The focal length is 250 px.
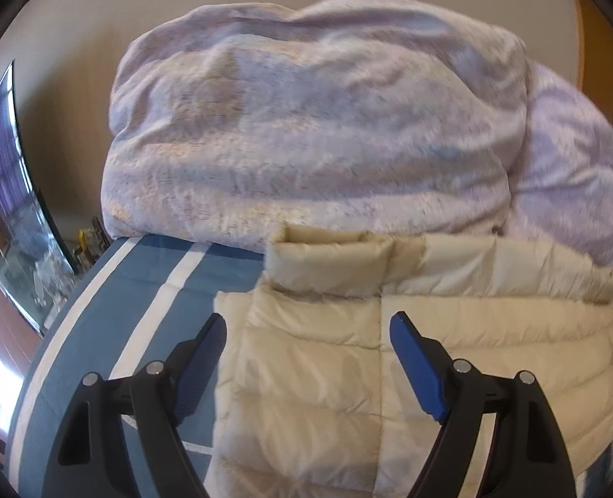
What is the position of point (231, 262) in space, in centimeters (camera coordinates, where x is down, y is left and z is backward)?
(1.7, 9.1, -29.7)

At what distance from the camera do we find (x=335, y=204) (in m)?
0.28

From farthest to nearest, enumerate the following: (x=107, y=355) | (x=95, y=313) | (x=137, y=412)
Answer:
(x=95, y=313)
(x=107, y=355)
(x=137, y=412)

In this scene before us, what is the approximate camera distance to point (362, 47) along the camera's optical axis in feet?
0.65

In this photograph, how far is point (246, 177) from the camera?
27.0 centimetres

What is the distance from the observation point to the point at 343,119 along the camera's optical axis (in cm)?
23.5

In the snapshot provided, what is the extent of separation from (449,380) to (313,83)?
0.27 metres

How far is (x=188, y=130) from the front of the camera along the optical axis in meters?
0.26

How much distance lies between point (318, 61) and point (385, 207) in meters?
0.17

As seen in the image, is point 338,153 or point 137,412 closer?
point 137,412

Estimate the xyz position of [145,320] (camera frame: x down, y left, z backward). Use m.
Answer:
(0.078, 0.178, -0.229)

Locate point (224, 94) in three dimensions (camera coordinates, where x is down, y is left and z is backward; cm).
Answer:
(-17.7, 9.3, -23.8)

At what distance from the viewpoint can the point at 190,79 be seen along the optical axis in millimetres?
227

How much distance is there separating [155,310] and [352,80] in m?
0.32

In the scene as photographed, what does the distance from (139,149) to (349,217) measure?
0.29 m

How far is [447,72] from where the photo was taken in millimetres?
195

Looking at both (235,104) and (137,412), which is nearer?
(137,412)

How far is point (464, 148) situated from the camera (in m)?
0.22

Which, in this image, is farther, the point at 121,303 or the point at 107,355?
the point at 121,303

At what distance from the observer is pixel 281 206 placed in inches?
11.16

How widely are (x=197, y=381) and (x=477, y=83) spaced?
0.37m

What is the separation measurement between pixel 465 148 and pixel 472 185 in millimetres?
55

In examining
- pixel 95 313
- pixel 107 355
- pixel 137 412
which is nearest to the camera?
pixel 137 412
